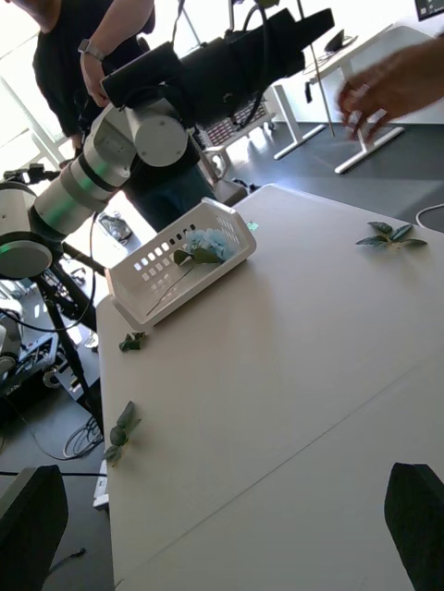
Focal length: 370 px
The surface at <308, 207> and the surface at <245, 392>: which is further from the camera? the surface at <308, 207>
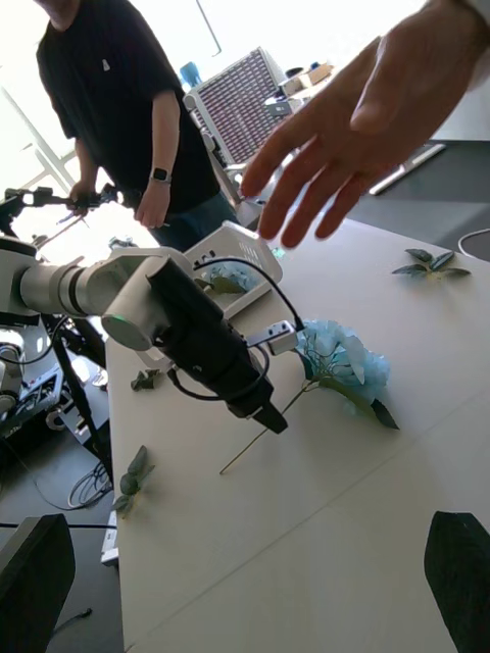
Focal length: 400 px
The surface at <250, 544> and the surface at <186, 15>: which is further from the camera? the surface at <186, 15>
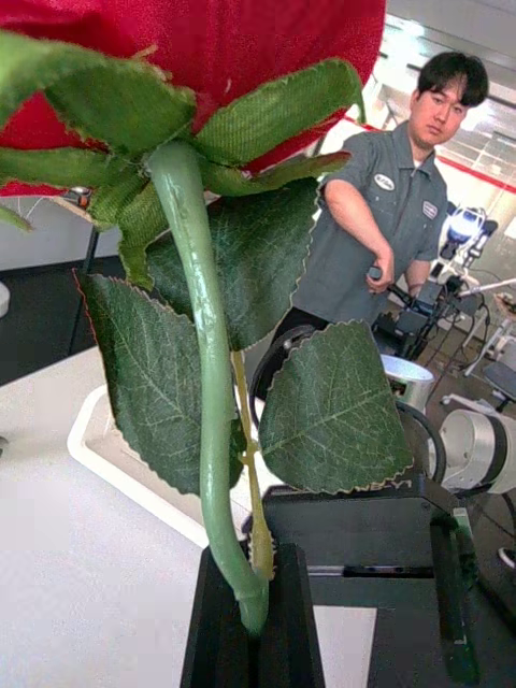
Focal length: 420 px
The surface at <340, 573> and the surface at <434, 544>: which is further from the camera? the surface at <340, 573>
